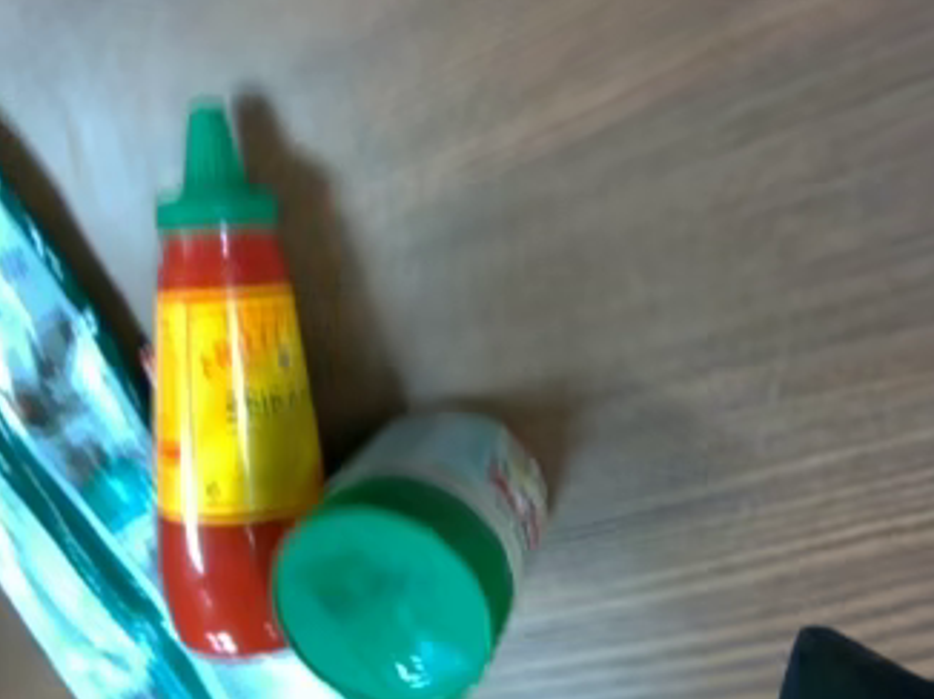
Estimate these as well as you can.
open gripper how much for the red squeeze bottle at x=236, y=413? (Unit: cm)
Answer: Roughly 4.8 centimeters.
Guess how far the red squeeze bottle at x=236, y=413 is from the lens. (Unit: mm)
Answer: It's about 297 millimeters away.
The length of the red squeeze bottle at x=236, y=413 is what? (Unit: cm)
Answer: That's around 17.4 centimeters.
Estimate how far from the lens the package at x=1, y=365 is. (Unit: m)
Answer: About 0.373 meters.
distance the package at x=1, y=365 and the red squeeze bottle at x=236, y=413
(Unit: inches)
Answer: I'd say 5.1 inches.
